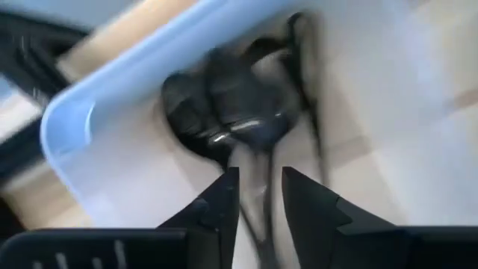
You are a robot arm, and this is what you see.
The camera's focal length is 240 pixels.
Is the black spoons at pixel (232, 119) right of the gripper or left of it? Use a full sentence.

With the gripper as reference, the black spoons at pixel (232, 119) sits to the left.

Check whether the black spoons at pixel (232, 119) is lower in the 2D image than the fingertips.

No.

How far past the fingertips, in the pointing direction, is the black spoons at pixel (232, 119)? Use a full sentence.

The forward distance from the fingertips along the gripper's pointing direction to the black spoons at pixel (232, 119) is 0.019 meters.

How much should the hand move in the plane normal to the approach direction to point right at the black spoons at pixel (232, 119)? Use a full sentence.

The sideways and vertical offset from the gripper's axis to the black spoons at pixel (232, 119) is 0.014 meters left and 0.023 meters up.

